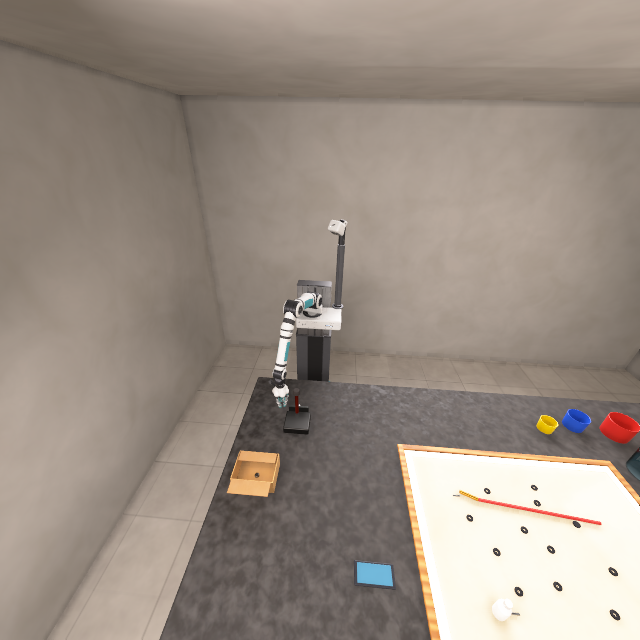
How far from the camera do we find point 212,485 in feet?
7.243

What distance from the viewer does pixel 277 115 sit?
2439 millimetres

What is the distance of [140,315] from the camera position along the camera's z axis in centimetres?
209.0

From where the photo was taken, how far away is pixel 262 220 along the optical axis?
2.906 meters

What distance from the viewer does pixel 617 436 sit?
1.765 meters

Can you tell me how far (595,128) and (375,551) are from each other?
3.433 meters

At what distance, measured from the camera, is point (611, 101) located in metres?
2.211

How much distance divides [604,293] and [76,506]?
4.829 meters

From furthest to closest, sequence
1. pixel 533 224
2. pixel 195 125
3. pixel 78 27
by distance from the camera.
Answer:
pixel 533 224, pixel 195 125, pixel 78 27

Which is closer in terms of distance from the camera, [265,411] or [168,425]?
[265,411]

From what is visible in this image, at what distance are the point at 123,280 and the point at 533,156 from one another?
3.390 metres

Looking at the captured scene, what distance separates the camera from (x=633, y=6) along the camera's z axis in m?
0.772

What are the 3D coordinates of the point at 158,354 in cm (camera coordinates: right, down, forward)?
(-132.0, 28.2, 233.3)

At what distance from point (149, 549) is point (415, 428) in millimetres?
1895

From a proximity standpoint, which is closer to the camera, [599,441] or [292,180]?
[599,441]

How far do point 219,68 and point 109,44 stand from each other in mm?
518

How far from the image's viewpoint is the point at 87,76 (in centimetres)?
155.7

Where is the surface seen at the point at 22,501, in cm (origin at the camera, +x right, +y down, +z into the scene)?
(-140.6, 85.8, 134.9)

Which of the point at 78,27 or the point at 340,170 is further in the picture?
the point at 340,170

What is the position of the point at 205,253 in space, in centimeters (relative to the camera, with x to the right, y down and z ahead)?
(-122.4, -71.1, 305.0)

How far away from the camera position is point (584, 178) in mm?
2507

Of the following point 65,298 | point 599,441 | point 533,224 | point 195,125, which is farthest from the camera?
point 533,224

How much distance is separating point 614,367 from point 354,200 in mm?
3789
